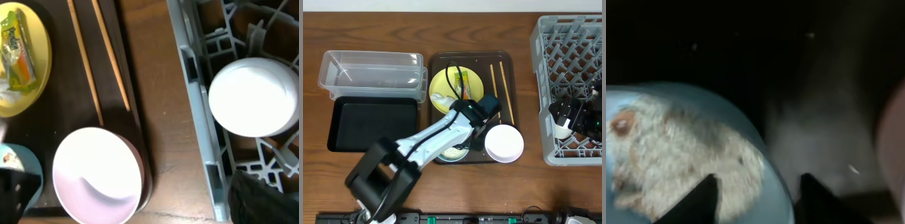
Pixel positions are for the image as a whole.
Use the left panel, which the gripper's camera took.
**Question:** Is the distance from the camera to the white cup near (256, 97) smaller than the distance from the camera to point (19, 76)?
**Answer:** Yep.

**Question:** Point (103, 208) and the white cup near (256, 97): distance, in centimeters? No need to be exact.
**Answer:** 23 cm.

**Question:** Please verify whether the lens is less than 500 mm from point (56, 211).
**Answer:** Yep.

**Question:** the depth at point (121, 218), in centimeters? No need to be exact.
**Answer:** 30 cm.

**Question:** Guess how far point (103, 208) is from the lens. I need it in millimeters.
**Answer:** 331 mm.

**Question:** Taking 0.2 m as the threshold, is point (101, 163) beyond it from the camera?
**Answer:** Yep.

